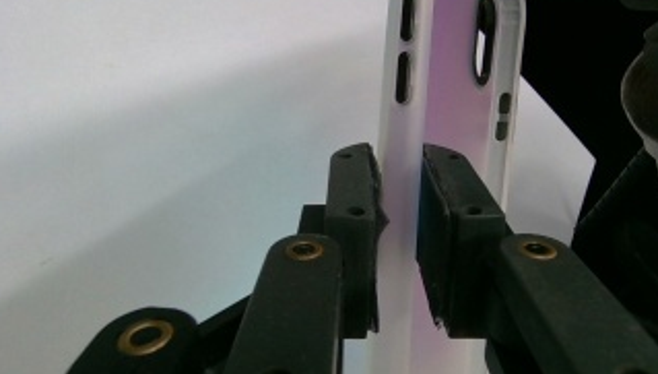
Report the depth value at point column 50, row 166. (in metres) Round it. 0.16 m
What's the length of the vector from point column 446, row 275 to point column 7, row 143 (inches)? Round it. 6 in
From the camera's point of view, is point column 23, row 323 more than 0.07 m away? yes
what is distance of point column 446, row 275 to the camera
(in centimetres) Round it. 8 cm
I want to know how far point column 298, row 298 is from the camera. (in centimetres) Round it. 6 cm
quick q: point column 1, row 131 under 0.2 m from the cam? yes
